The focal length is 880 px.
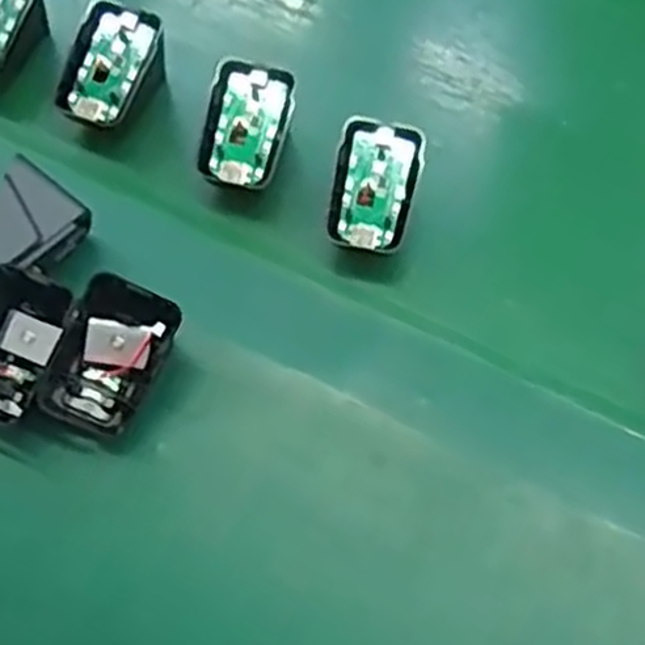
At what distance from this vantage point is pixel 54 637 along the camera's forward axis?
1.277ft

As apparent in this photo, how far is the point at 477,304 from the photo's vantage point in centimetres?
82.4

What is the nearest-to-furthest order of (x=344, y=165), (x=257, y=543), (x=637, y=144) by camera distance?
(x=257, y=543) → (x=344, y=165) → (x=637, y=144)

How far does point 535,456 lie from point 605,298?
1.364ft

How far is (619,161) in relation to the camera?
0.756 m

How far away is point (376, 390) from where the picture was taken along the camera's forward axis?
1.421 ft

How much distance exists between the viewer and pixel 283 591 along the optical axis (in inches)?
15.41

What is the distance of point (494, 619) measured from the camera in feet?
1.221

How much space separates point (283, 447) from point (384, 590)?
0.275 ft

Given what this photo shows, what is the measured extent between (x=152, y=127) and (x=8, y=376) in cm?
18.9

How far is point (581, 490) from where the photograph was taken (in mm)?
404

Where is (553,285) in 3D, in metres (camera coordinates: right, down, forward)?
(0.214, -0.033, 0.803)

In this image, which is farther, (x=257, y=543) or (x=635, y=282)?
(x=635, y=282)

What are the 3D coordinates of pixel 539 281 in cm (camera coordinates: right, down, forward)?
(20.2, -3.6, 80.7)

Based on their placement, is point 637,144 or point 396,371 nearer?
point 396,371

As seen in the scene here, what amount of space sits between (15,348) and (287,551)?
16.0cm

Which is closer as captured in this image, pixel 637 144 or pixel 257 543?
pixel 257 543

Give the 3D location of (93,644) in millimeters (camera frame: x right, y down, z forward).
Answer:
(-101, 143, 388)

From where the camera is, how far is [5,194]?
444 millimetres

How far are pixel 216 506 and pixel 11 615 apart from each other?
3.92 inches

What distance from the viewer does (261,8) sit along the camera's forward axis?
1.947 feet

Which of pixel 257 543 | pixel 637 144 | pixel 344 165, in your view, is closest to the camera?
pixel 257 543

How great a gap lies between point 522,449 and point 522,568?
60 millimetres
